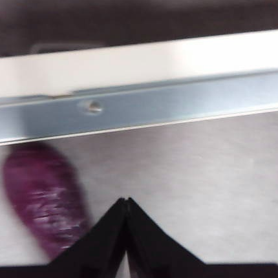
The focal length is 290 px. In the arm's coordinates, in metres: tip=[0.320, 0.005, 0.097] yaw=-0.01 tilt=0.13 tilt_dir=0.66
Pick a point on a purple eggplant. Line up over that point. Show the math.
Purple eggplant: pixel (45, 196)
Spot straight below the gripper: (113, 153)
Gap right in the image: about -0.044 m
Gap up in the image: about -0.013 m
Image right, in the arm's axes = (cos(yaw), sin(yaw)) = (cos(-0.01), sin(-0.01)) = (1.000, -0.010)
Image up, in the arm's axes = (-sin(yaw), cos(yaw)) = (0.010, 1.000)
Move = gap right * image right + gap up * image up = -0.044 * (1.000, -0.010) + (-0.013) * (0.010, 1.000) = (-0.044, -0.013) m
Target = tip + move = (0.320, 0.005) + (-0.044, -0.013) = (0.276, -0.008) m
Length of the move = sqrt((-0.044)^2 + (-0.013)^2) = 0.046 m
Lined up already (within 0.02 m)? 0.046 >= 0.02, so no
